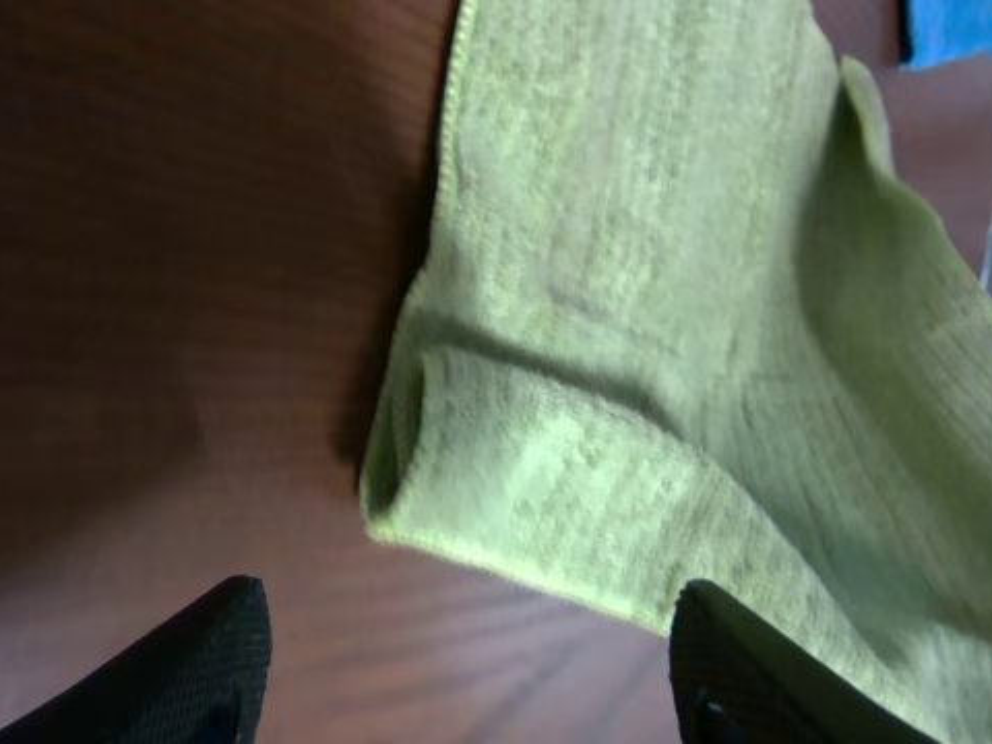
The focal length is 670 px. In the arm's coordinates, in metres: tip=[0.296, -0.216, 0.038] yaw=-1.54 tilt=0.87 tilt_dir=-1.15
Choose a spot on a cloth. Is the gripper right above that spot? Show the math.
Cloth: pixel (722, 393)
Going straight down, the gripper lands at: (260, 515)
Offset right in the picture: about 0.182 m
Offset up in the picture: about 0.001 m
Picture right, in the arm's axes = (cos(yaw), sin(yaw)) = (cos(-1.54), sin(-1.54)) = (0.031, -1.000)
Picture up, in the arm's axes = (-sin(yaw), cos(yaw)) = (1.000, 0.031)
Move = offset right * picture right + offset up * picture up = 0.182 * (0.031, -1.000) + 0.001 * (1.000, 0.031) = (0.007, -0.182) m
New position = tip + move = (0.296, -0.216) + (0.007, -0.182) = (0.303, -0.398) m
Length of the move = sqrt(0.007^2 + (-0.182)^2) = 0.182 m
Lined up (within 0.02 m)? 0.182 >= 0.02, so no
